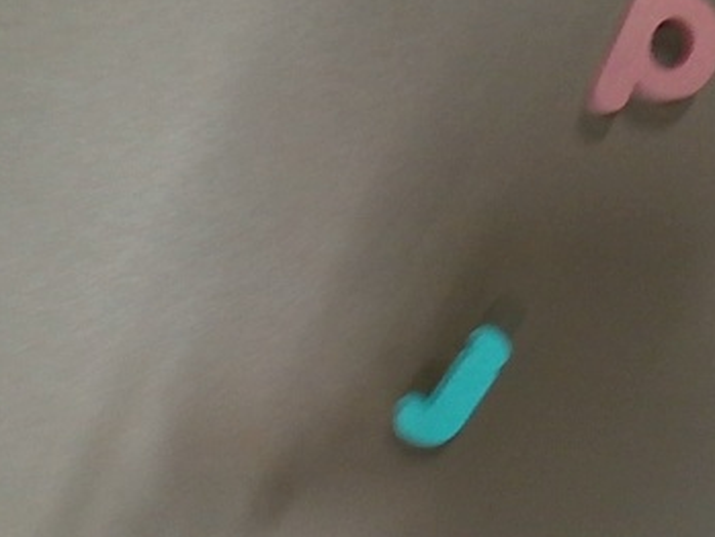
Need depth of the spot at pixel [472, 80] from the camera. In cm, please. Number only.
Answer: 18.8
How far is the spot at pixel [248, 160] from me, looking through this camera? In cm, please. Number only.
Answer: 18.9
Give me the depth of the spot at pixel [109, 322]. In cm, please. Number only.
Answer: 19.3
How far does the camera sit from the spot at pixel [410, 23]? In cm, please. Number only.
Answer: 18.7
I need to know: is the spot at pixel [21, 525] over 31 cm from the camera? Return a boolean.
Answer: false
How far does the camera sit from the spot at pixel [132, 130]? In cm, please. Number only.
Answer: 18.8
